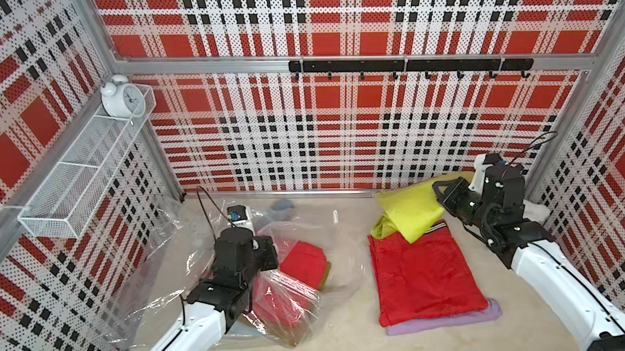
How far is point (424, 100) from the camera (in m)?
1.029
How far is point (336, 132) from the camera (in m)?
1.117
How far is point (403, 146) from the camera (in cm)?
116.9
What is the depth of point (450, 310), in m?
0.912
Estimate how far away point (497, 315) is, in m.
0.947
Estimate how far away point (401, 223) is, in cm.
81.4
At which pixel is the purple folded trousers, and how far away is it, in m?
(407, 328), 0.909 m
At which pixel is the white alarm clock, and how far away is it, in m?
(123, 99), 0.814 m
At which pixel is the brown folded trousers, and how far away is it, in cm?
(292, 336), 83.0 cm
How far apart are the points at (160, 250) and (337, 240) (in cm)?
51.2
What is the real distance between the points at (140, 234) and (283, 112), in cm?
54.0
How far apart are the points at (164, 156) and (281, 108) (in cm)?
40.9
